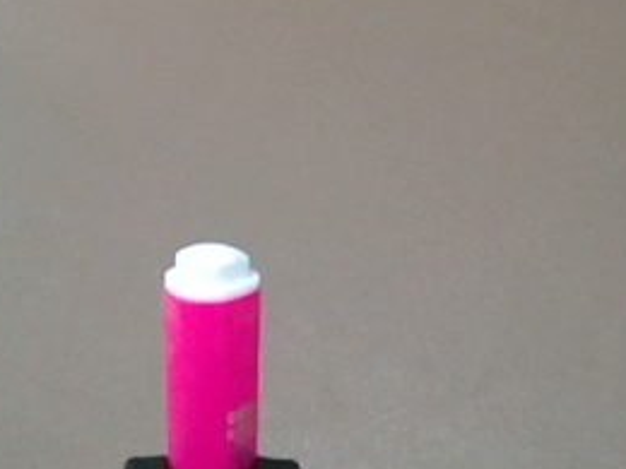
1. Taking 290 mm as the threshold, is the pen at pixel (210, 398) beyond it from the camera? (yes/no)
no
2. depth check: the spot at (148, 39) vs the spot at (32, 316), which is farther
spot at (148, 39)
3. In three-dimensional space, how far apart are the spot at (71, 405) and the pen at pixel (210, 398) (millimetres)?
191
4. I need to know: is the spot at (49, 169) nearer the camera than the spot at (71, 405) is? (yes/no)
no
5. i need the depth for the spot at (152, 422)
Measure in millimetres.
314
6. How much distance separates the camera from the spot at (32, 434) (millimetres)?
318
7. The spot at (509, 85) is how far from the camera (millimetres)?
368
